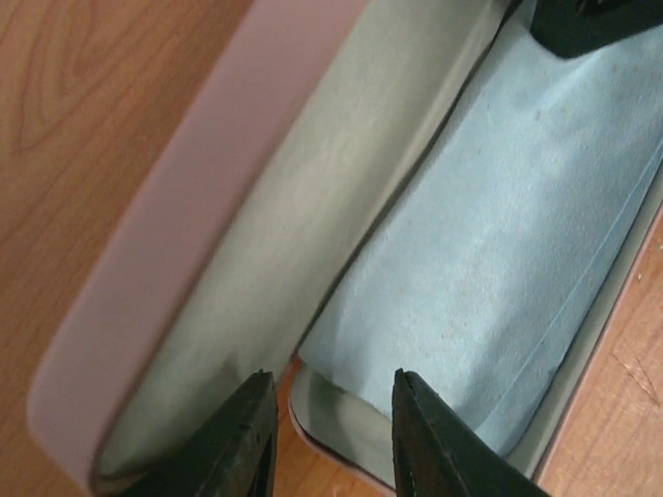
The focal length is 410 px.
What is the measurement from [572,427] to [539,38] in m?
0.115

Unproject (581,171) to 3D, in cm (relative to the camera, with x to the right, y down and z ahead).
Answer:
(7.5, -2.3, 11.9)

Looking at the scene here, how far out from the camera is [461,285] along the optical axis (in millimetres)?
118

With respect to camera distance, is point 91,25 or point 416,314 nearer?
point 416,314

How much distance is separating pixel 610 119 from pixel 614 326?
62 millimetres

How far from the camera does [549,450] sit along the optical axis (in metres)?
0.115

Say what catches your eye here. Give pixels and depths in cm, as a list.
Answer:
- light blue cloth (497, 239): 11.9 cm

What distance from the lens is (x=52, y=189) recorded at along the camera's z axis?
5.56 inches

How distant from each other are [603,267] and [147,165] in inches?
5.80

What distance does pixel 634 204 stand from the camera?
4.56 inches

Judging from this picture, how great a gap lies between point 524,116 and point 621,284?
0.056m

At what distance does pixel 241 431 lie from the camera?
6.8 centimetres

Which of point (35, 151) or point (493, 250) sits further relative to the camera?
point (35, 151)

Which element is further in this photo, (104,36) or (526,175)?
(104,36)

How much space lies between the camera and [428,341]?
11.7 centimetres

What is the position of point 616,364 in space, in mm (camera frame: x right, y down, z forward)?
(86, 34, 119)

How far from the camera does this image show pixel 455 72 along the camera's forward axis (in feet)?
0.399

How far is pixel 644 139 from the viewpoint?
118 millimetres
